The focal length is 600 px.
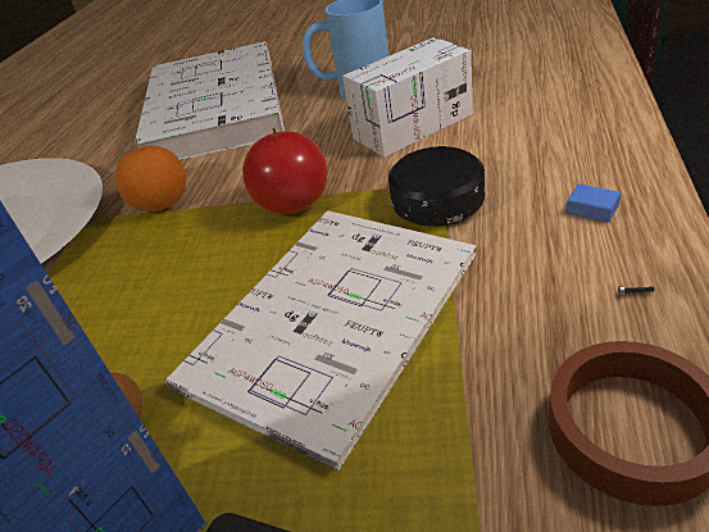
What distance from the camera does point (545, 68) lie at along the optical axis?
729 millimetres

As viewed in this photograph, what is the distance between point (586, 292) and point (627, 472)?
0.16 meters

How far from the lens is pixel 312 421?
377mm

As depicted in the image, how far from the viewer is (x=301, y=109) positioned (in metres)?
0.75

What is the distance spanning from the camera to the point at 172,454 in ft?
1.26

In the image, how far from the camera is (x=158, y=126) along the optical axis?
69.7 centimetres

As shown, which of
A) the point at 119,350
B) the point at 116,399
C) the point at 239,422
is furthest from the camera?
the point at 119,350

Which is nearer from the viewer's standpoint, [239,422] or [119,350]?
[239,422]

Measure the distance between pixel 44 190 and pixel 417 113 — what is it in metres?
0.42

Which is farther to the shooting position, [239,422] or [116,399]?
[239,422]

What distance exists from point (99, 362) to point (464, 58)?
50.3cm

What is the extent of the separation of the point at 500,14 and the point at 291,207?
55.2cm

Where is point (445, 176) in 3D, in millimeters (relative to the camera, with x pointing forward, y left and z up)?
(516, -79, 78)

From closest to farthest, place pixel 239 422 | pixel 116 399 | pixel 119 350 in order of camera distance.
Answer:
1. pixel 116 399
2. pixel 239 422
3. pixel 119 350

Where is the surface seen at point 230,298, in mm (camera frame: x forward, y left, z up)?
(492, 102, -26)

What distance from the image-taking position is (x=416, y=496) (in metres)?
0.34

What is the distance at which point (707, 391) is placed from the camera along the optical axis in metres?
0.34

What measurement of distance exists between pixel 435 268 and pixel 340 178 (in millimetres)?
186

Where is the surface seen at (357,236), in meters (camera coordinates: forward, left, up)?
(0.512, -0.002, 0.025)

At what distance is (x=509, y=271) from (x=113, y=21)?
1063 mm

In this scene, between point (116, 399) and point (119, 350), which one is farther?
point (119, 350)

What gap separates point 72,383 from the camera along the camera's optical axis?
0.24 meters

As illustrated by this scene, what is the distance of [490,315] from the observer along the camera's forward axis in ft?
1.43
